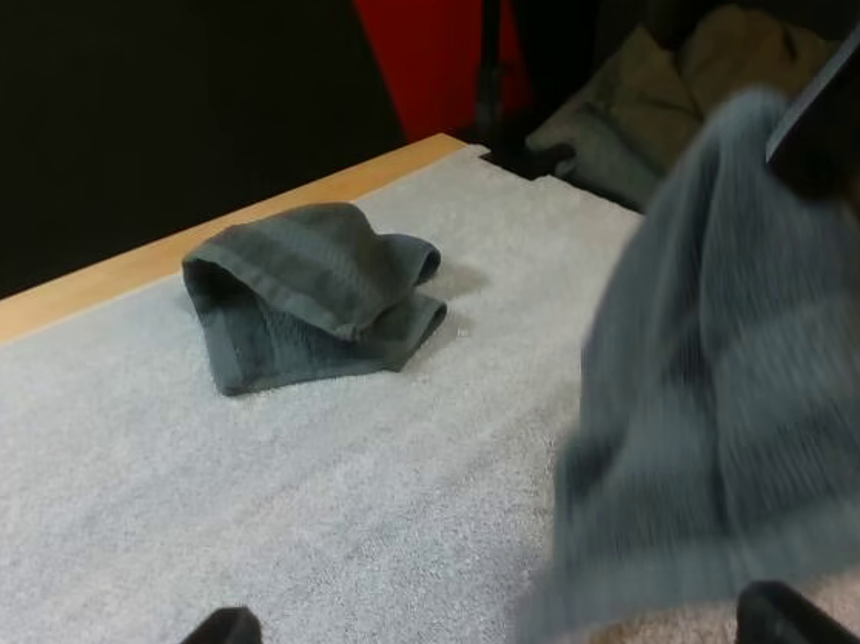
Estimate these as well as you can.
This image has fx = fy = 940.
Give me the width of the crumpled towel @ 315,293, please. (Unit: centimetres) Number only. 12.1
Say the depth of the crumpled towel @ 315,293. (Unit: centimetres) Number only. 59.5
So how long's the crumpled towel @ 315,293, in centimetres? Number only. 17.2
